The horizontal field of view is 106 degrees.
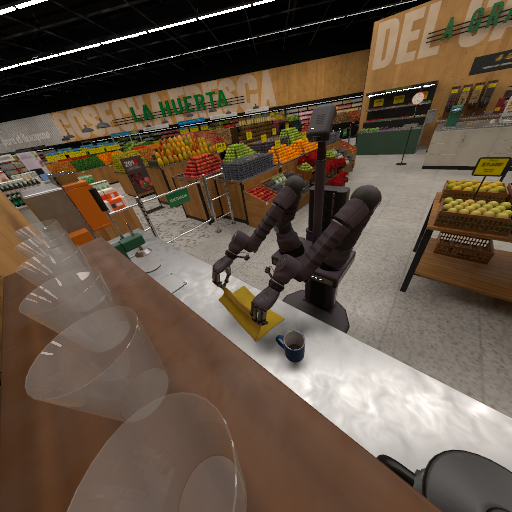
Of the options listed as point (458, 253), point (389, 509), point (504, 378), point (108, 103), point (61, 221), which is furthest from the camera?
point (108, 103)

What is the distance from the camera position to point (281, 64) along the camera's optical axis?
15541 millimetres

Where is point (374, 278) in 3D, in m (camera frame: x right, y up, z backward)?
(1.378, -0.262, -2.214)

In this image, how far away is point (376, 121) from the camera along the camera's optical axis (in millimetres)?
7027

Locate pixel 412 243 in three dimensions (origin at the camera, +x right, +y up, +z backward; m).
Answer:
(2.169, 0.173, -2.639)

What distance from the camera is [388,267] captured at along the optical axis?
2.33 metres

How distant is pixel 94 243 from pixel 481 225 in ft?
7.58

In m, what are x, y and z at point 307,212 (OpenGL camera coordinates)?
(1.055, 0.891, -3.901)

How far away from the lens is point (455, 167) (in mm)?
4738

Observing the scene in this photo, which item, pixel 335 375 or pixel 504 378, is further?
pixel 504 378

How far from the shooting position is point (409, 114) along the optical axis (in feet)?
21.81

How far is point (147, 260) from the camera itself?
1.48m

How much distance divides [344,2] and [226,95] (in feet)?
33.25

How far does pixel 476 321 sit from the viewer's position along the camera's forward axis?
1657 mm

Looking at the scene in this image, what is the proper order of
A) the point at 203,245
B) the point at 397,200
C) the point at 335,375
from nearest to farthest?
the point at 335,375 → the point at 203,245 → the point at 397,200

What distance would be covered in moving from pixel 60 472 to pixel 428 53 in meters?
10.07

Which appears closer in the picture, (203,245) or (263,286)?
(263,286)

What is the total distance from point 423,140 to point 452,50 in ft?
7.38

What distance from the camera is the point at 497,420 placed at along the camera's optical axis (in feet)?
1.75

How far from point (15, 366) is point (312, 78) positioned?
69.894 ft

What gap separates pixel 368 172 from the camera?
18.175 feet

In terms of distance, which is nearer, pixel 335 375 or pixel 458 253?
pixel 335 375

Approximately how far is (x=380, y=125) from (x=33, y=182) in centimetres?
1019.2
